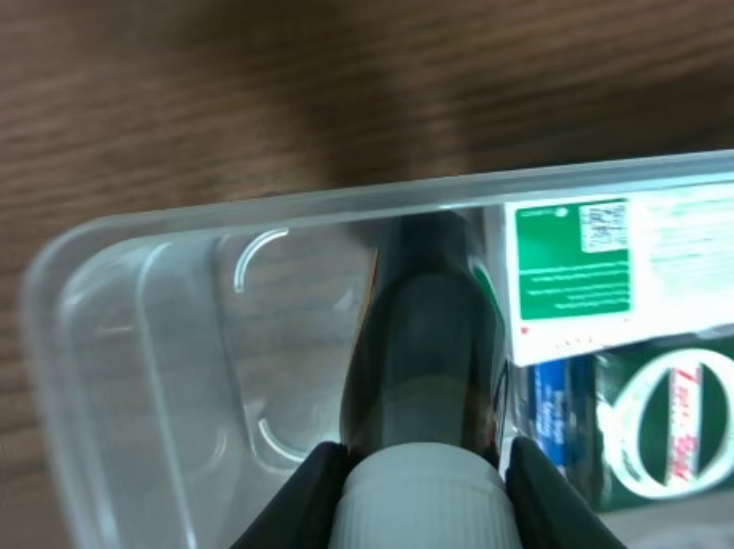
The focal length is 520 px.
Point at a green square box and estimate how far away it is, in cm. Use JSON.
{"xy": [572, 234], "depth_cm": 15.0}
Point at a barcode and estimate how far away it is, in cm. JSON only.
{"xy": [604, 215], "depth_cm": 14.9}
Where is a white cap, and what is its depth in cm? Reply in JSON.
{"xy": [424, 521], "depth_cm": 6.5}
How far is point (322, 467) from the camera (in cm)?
8.0
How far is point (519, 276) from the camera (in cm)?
15.2
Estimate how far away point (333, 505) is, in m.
0.077
